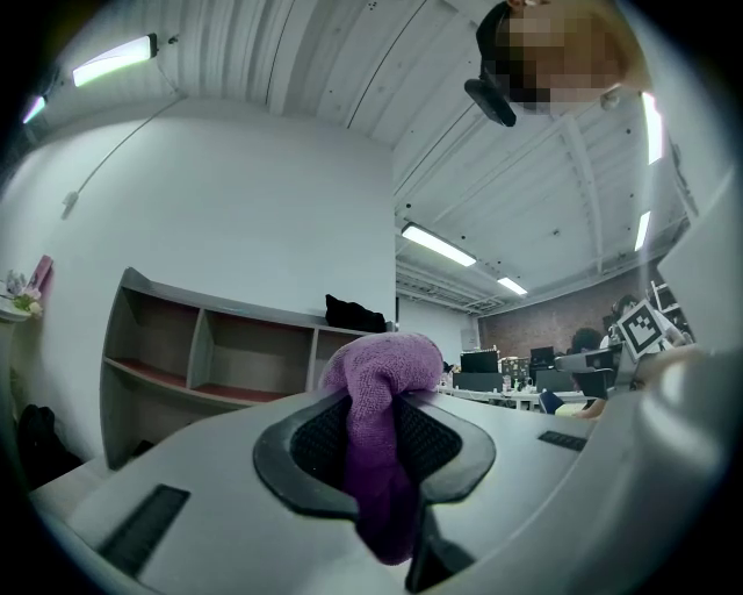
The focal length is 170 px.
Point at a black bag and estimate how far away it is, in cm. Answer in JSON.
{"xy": [354, 313], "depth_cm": 58.7}
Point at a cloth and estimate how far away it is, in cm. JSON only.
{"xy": [377, 435], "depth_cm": 8.1}
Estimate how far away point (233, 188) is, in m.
0.581
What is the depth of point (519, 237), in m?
2.157
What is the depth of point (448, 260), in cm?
291.7
